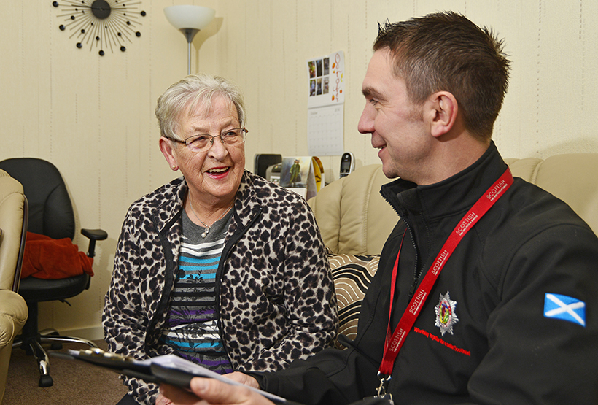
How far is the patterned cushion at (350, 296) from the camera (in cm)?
164.2
